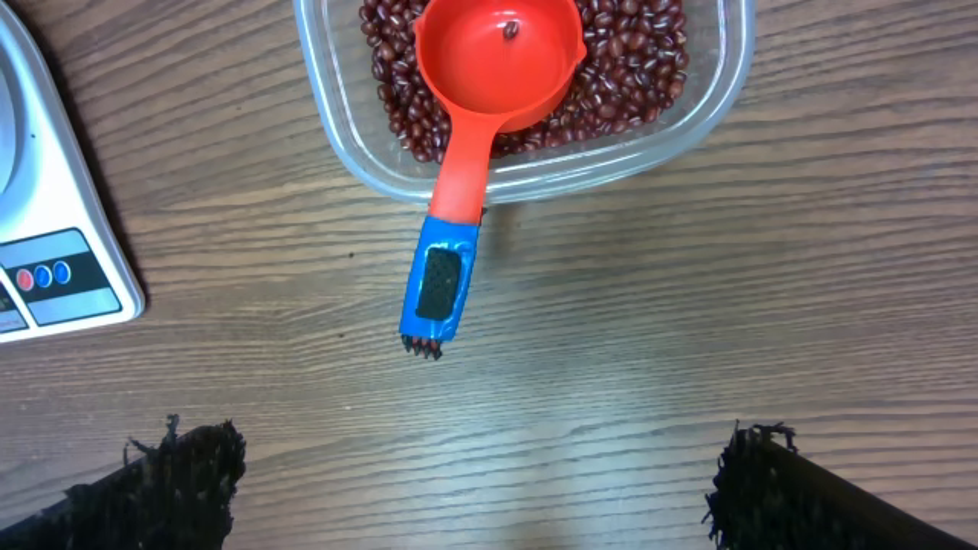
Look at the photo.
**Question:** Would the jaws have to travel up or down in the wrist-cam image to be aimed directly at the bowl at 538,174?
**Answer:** up

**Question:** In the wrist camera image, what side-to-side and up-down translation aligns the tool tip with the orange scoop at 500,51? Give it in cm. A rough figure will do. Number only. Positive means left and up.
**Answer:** [-1, 7]

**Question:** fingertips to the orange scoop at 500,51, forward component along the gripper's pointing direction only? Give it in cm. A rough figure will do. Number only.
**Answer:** 15

